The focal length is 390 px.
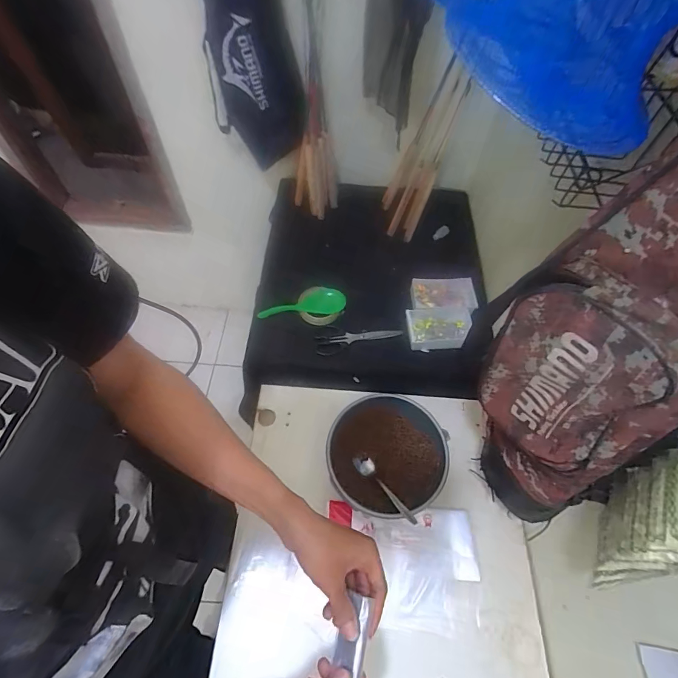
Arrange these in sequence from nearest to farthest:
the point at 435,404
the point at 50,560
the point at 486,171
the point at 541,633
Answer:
1. the point at 50,560
2. the point at 541,633
3. the point at 435,404
4. the point at 486,171

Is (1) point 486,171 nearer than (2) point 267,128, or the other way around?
(2) point 267,128

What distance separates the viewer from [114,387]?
0.358m

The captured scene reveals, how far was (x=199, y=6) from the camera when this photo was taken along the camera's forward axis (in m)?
0.740

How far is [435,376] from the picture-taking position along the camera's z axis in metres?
0.814

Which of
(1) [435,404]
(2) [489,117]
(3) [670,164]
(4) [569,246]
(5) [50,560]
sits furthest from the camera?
(2) [489,117]

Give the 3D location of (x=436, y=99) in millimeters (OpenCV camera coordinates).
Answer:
(229, -562, 907)

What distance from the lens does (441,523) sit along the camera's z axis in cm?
66.2

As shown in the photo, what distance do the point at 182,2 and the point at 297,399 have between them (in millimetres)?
811

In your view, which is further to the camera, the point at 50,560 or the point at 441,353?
the point at 441,353

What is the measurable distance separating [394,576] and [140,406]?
1.565ft

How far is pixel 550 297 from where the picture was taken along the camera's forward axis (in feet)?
1.180

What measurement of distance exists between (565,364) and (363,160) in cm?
97.0

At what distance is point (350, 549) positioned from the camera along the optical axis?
1.350 ft

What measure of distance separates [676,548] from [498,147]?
91.2 centimetres

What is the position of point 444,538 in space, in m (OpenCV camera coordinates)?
(0.176, 0.333, 0.645)

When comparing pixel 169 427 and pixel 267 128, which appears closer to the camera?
pixel 169 427

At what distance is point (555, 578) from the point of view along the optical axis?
568 millimetres

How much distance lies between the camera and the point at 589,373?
347 millimetres

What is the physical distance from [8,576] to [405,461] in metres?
0.550

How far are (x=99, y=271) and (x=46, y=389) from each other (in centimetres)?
10.7

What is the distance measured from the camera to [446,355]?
818 mm

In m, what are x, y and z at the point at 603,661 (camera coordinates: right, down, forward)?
(0.340, 0.415, 0.497)
